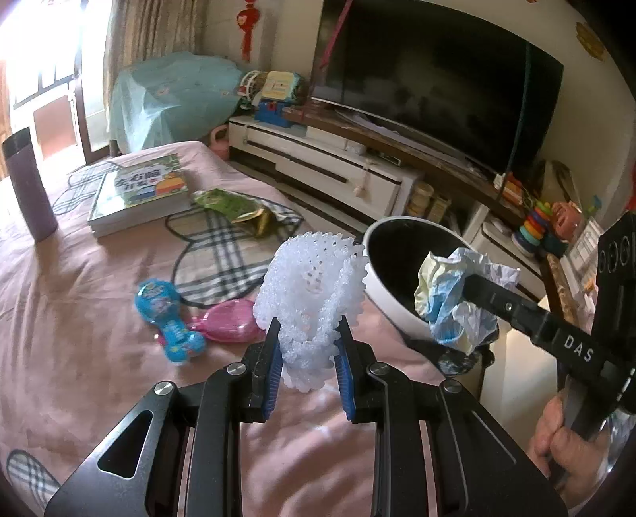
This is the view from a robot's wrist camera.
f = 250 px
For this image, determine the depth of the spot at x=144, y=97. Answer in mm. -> Roughly 1058 mm.
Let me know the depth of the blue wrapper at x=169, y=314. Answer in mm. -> Roughly 191 mm.
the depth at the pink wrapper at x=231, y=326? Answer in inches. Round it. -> Roughly 8 in.
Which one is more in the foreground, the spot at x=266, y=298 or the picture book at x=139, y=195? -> The spot at x=266, y=298.
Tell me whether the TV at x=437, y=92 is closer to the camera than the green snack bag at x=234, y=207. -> No.
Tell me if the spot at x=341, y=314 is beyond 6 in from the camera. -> No.
